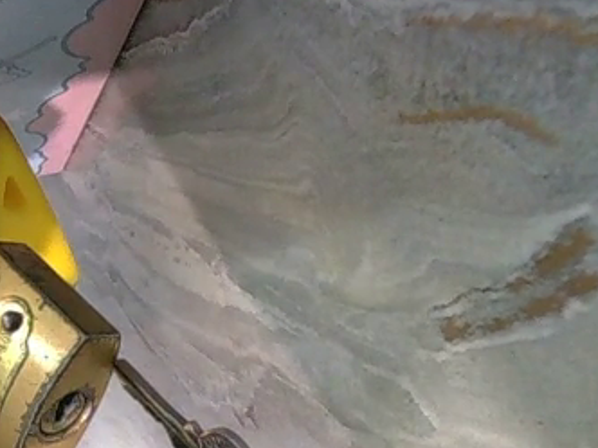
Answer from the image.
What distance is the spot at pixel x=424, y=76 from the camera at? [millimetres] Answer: Approximately 68mm.
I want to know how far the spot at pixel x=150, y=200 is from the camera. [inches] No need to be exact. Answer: Around 6in.
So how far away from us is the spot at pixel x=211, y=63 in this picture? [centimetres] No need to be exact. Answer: 10cm or so.
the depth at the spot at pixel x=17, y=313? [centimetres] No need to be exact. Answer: 10cm, roughly.
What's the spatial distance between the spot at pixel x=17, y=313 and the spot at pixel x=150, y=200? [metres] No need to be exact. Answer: I get 0.05m.
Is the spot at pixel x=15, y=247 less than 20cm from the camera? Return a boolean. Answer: True
